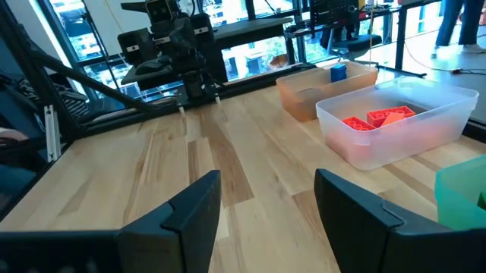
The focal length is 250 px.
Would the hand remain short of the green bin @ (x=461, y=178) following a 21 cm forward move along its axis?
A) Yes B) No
B) No
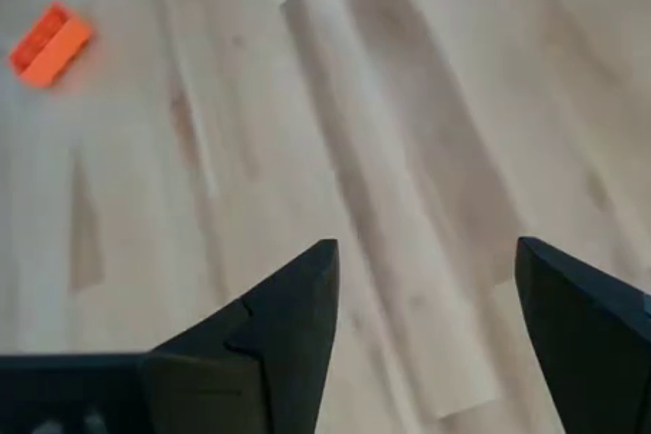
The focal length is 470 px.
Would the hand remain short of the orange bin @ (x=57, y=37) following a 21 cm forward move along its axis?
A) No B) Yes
B) Yes
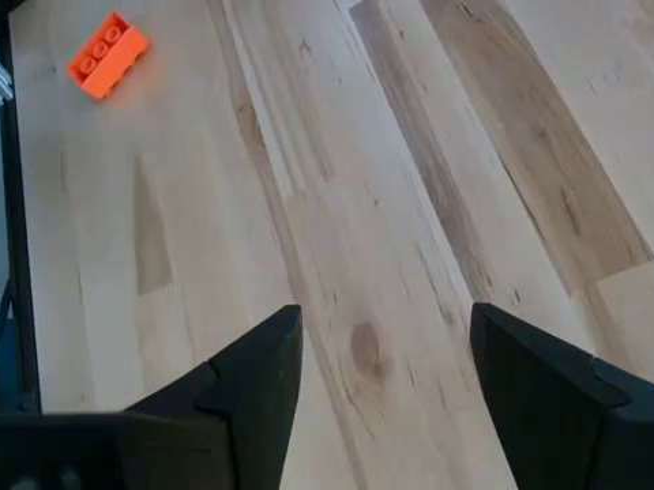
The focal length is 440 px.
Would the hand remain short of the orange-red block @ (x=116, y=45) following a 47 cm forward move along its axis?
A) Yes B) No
B) No
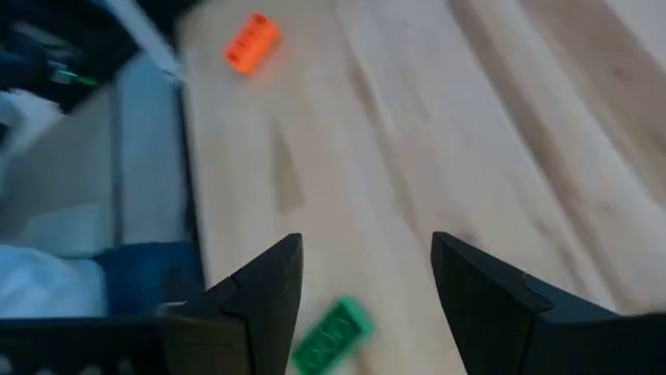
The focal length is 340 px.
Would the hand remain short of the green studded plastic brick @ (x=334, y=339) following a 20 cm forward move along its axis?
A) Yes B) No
B) No
